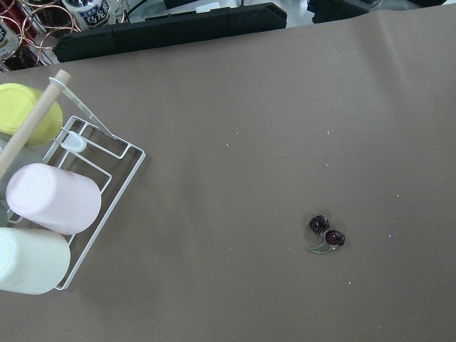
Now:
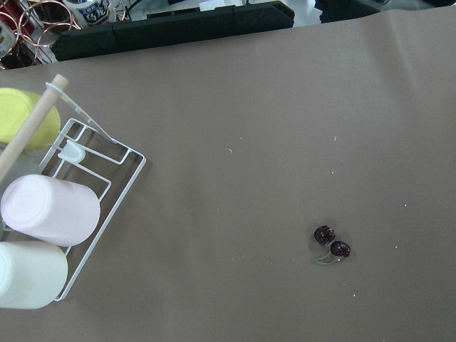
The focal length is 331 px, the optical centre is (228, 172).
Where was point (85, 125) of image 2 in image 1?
[86, 122]
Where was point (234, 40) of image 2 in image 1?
[229, 40]
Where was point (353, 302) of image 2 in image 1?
[348, 290]
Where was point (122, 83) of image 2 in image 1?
[122, 82]
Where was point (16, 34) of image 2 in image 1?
[20, 38]
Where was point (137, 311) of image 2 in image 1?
[137, 300]
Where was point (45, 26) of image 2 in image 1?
[47, 30]
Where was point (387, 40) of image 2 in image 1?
[377, 39]
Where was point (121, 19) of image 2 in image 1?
[120, 22]
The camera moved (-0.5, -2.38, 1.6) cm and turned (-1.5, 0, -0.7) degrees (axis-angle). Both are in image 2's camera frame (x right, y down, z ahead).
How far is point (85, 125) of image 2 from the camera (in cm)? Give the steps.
Same point in image 1: (86, 122)
Lens distortion: small
Without the rotation = (86, 122) rotated by (1.5, 0, 0.7) degrees = (86, 111)
Parallax in y = 111 - 125 = -14 px
Pixels from centre = 111 - 172 = -61 px
Depth = (focal length × move down - pixels from centre × move ahead) / parallax = (331 × (-2.38) - (-61) × 1.6) / (-14) = (-787.78 - (-97.6)) / (-14) = -690.18 / (-14) = 49.3 cm
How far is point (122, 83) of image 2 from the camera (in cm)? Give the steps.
Same point in image 1: (122, 82)
Lens distortion: small
Without the rotation = (122, 82) rotated by (1.5, 0, 0.7) degrees = (122, 71)
Parallax in y = 71 - 83 = -12 px
Pixels from centre = 71 - 172 = -101 px
Depth = (focal length × move down - pixels from centre × move ahead) / parallax = (331 × (-2.38) - (-101) × 1.6) / (-12) = (-787.78 - (-161.6)) / (-12) = -626.18 / (-12) = 52.2 cm
